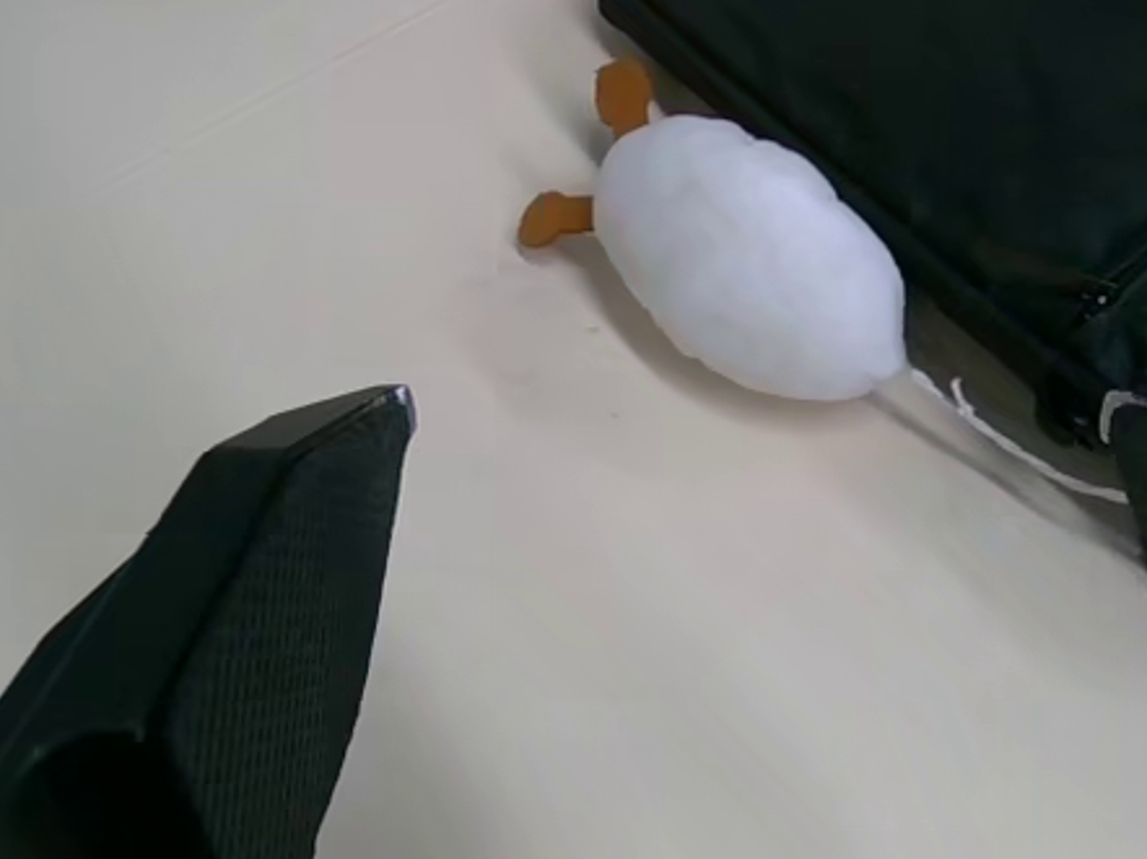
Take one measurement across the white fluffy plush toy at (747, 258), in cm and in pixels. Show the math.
True size ≈ 9.5 cm
Edges: (599, 170), (904, 352)
Apparent size = √((904 - 599)² + (352 - 170)²) = 355 px
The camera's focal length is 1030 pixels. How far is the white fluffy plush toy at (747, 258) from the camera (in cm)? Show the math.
Depth = focal length × true size / apparent size = 1030 × 9.5 / 355 = 27.6 cm
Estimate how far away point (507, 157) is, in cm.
33.1
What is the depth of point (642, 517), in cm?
26.0
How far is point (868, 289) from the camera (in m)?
0.257
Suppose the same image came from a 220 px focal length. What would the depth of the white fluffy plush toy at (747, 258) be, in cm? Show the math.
Depth = focal length × true size / apparent size = 220 × 9.5 / 355 = 5.9 cm
